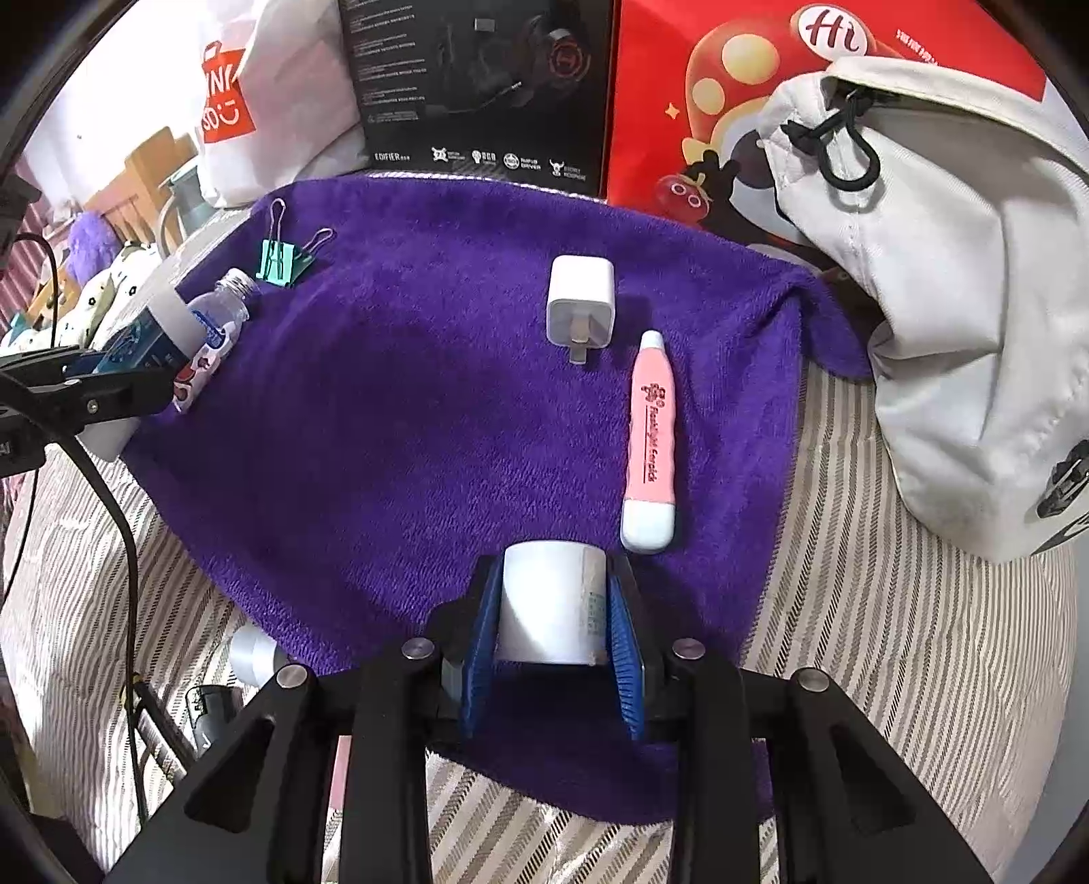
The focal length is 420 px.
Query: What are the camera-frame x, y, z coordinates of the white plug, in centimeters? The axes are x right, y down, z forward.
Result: (1.0, -5.5, 15.0)
